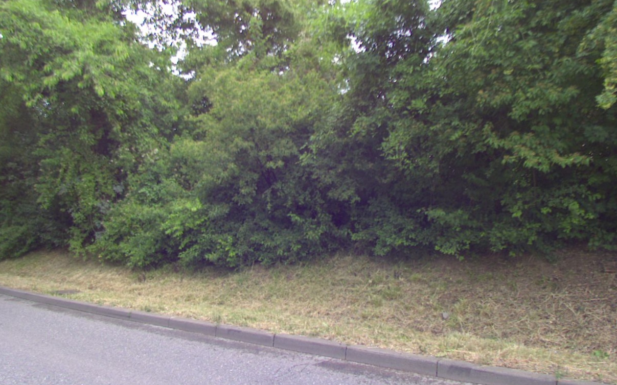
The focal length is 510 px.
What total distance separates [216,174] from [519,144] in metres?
5.72

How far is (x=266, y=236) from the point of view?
31.5ft

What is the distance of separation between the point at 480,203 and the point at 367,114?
2122 millimetres

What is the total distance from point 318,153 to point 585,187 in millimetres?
4041

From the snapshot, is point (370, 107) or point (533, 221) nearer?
point (533, 221)

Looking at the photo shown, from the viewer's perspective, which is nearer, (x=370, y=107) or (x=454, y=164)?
(x=454, y=164)

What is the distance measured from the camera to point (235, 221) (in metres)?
10.4

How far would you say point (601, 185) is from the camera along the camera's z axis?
720 centimetres

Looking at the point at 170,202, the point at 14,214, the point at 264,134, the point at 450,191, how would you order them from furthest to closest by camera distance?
the point at 14,214 → the point at 170,202 → the point at 264,134 → the point at 450,191

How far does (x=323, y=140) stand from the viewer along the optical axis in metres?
8.15

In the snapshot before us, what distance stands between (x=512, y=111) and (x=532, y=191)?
1660mm

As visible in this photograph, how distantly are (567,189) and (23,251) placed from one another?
16.1 meters

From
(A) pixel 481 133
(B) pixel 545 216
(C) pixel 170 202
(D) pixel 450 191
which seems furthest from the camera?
(C) pixel 170 202

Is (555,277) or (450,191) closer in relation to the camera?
(555,277)

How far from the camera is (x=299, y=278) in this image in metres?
8.69

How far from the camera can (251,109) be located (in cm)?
863

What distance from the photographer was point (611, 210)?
7.10 m

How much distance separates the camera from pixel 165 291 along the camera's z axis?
32.8ft

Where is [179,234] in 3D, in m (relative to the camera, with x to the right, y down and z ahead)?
(-2.74, 0.86, 10.50)

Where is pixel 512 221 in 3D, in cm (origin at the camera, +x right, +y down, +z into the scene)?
(275, 40, 731)

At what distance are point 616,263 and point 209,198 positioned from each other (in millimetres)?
7067

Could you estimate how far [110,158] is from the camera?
13009 millimetres

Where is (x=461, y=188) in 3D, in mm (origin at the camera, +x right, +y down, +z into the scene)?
(2224, -55, 7831)
